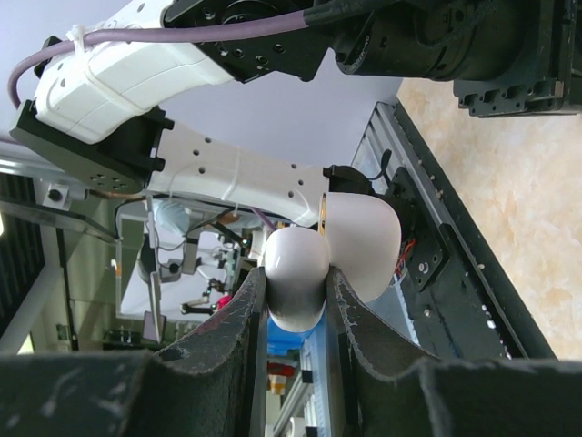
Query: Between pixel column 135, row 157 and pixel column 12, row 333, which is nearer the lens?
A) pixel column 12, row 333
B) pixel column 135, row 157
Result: B
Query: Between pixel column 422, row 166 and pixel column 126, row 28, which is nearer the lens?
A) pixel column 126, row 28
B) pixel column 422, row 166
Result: A
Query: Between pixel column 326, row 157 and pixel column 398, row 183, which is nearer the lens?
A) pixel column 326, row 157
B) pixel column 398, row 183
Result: B
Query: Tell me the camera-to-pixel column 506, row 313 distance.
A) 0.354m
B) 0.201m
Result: A
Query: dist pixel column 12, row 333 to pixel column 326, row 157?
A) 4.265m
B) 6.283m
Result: A
